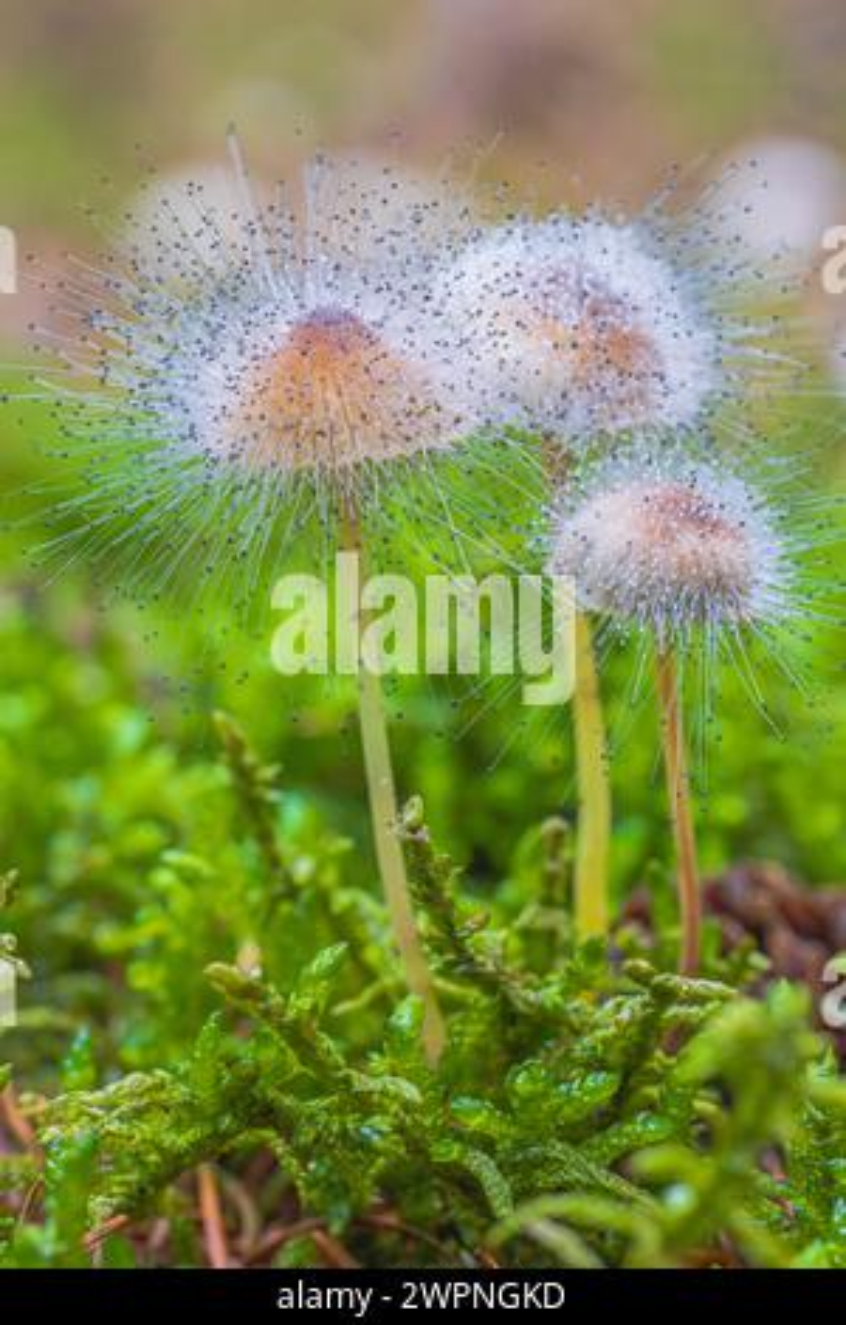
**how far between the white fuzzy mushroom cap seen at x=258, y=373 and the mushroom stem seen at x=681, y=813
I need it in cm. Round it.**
roughly 3 centimetres

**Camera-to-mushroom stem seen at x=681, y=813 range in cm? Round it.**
Looks like 12 centimetres.

